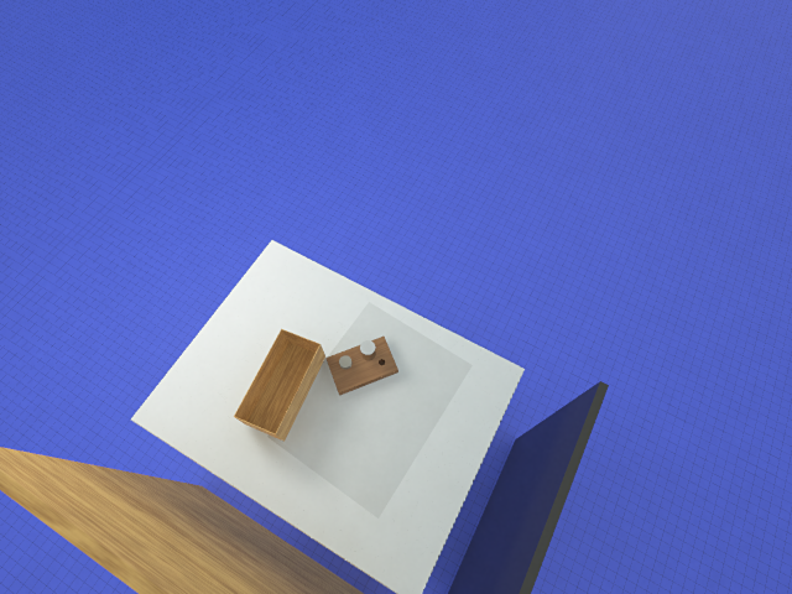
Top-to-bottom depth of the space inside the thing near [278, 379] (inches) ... 3.7
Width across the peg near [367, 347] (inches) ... 1.5
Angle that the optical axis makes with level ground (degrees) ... 65
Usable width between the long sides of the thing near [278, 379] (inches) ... 4.0
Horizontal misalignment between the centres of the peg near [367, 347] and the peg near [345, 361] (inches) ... 2.4
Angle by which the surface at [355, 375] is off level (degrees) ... 0
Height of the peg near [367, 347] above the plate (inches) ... 1.9
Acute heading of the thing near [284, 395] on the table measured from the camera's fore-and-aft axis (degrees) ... 21
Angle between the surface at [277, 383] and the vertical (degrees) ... 89
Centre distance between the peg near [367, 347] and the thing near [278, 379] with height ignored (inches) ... 8.6
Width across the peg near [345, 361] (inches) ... 1.2
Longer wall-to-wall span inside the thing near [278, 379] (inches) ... 8.8
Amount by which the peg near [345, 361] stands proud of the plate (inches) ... 0.7
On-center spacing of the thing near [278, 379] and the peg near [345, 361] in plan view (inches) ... 6.2
